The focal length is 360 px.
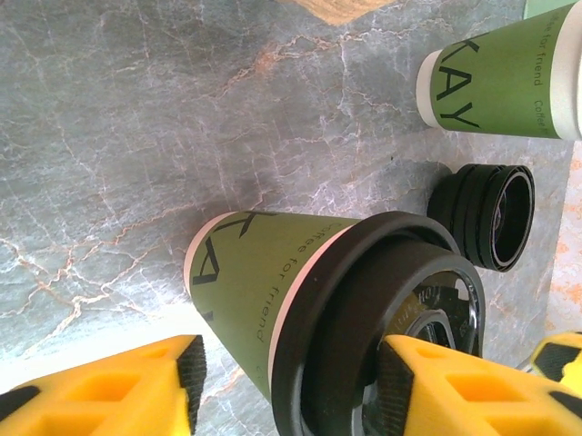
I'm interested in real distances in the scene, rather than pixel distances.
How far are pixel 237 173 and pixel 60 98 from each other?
8.7cm

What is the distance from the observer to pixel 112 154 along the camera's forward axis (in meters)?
0.157

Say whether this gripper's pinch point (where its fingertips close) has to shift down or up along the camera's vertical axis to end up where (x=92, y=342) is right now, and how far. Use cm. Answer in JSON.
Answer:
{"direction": "down", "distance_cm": 2.3}

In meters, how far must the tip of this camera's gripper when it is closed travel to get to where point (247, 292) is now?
0.032

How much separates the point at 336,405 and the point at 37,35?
0.165m

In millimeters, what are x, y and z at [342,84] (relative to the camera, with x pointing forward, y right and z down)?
(232, 36, -88)

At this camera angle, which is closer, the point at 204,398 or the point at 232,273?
the point at 232,273

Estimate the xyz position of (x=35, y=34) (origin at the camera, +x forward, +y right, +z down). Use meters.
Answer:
(0.135, -0.095, -0.070)

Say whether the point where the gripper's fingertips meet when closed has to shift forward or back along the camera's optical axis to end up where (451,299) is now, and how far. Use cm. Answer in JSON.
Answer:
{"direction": "forward", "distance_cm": 2.4}

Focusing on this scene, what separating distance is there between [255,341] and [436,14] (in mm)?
293

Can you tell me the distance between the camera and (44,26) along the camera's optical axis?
13.6 centimetres

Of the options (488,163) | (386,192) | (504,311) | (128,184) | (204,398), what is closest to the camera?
(128,184)

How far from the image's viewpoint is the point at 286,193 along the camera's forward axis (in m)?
0.219

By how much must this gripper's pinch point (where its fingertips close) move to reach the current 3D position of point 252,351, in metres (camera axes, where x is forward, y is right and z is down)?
(0.017, -0.012, 0.006)

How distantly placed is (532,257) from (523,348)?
150 millimetres

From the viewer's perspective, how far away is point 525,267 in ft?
1.614

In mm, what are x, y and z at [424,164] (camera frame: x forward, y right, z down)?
(303, 117, -46)

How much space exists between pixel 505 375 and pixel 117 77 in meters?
0.170

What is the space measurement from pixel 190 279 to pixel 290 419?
9.5 cm

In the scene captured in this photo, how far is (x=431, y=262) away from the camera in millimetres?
100

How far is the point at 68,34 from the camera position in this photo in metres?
0.141

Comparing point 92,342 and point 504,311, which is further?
point 504,311

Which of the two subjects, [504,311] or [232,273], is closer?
[232,273]

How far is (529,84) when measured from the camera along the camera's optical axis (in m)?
0.211

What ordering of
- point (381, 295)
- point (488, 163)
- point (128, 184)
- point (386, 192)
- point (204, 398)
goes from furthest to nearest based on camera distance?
1. point (488, 163)
2. point (386, 192)
3. point (204, 398)
4. point (128, 184)
5. point (381, 295)

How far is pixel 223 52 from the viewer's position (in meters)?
0.180

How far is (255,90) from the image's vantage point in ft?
0.640
